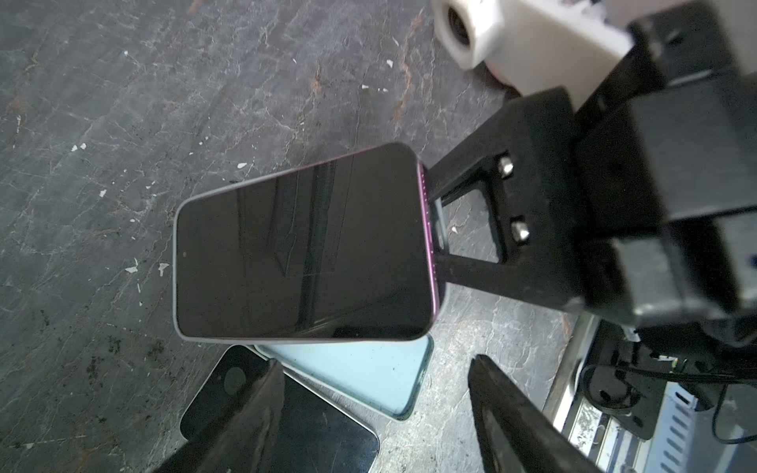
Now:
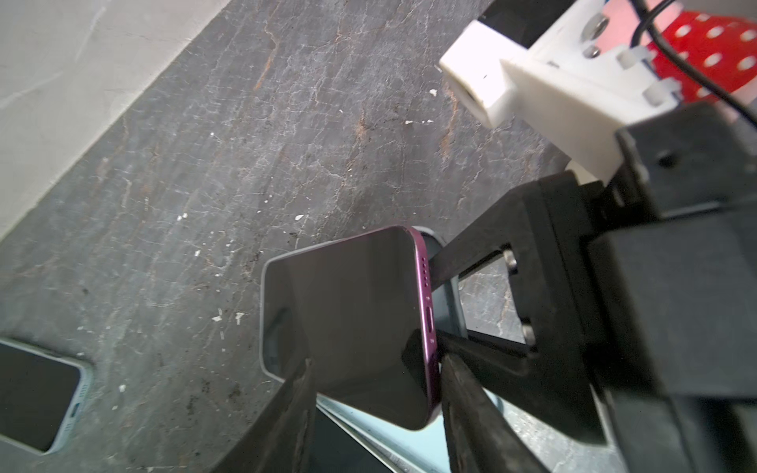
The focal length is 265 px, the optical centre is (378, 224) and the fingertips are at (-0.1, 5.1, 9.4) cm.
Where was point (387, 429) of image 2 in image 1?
[330, 371]
